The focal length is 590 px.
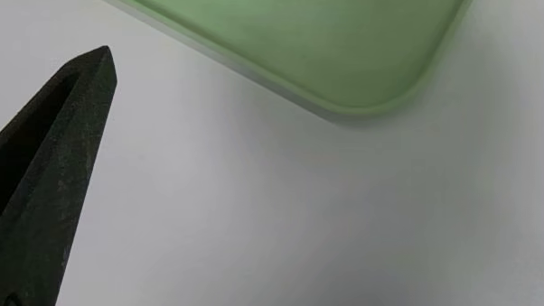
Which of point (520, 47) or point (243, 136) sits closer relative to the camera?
point (520, 47)

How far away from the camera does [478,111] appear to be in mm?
239

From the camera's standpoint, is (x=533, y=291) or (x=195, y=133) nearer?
(x=533, y=291)

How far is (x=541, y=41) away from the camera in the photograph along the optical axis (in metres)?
0.236

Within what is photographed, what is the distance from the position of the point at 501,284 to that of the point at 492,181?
0.130ft

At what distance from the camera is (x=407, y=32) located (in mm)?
250

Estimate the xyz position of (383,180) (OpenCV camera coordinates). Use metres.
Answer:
(0.047, 0.011, 0.246)

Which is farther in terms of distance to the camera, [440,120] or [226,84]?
[226,84]

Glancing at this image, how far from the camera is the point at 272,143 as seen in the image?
0.260 meters

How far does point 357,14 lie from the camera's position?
0.840 feet

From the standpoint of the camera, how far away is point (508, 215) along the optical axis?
23.2 centimetres

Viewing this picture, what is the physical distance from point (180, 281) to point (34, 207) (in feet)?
0.615

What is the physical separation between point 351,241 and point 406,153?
0.141 feet

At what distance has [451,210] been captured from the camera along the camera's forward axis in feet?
0.780

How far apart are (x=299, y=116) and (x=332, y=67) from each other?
0.026m

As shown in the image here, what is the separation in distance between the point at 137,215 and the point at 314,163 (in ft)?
0.278

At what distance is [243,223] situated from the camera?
259 mm

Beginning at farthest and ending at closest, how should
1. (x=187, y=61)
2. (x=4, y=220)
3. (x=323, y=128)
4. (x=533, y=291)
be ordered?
(x=187, y=61), (x=323, y=128), (x=533, y=291), (x=4, y=220)

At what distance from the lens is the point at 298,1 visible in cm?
26.4

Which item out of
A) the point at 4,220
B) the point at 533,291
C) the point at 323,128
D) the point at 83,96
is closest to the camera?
the point at 4,220

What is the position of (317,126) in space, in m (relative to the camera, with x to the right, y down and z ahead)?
(0.020, -0.012, 0.256)

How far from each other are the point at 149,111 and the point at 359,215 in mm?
109

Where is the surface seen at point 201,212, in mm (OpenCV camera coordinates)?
(-31, 26, 265)
